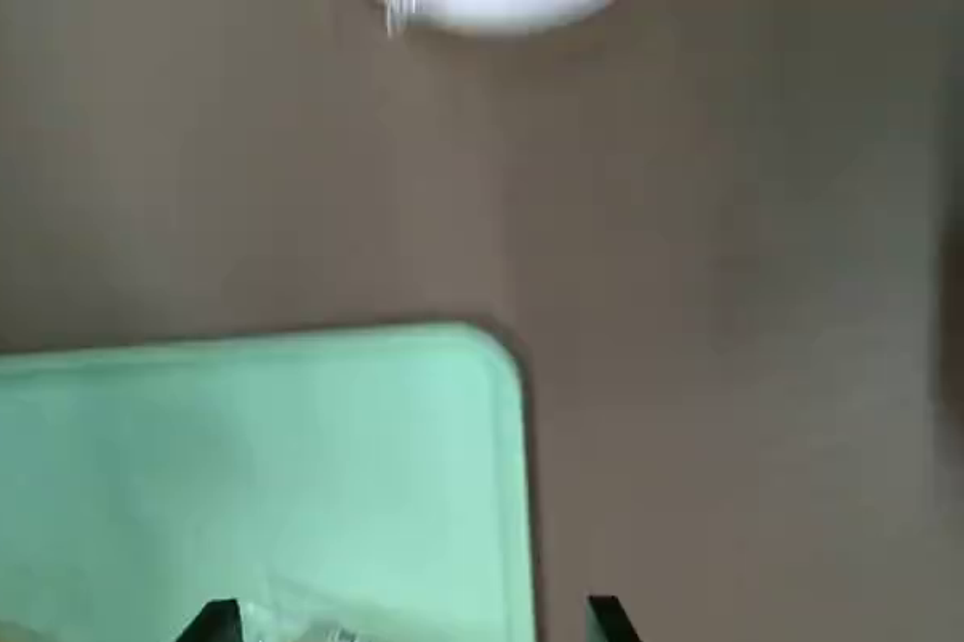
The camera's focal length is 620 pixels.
How far to the side of the end effector does the green tray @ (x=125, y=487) lie?
A. right: 16cm B. left: 16cm
Answer: B. left: 16cm
The green tray: still ahead of the fingertips after they advance 6.6cm in the direction they face?
A. No B. Yes
Answer: B. Yes
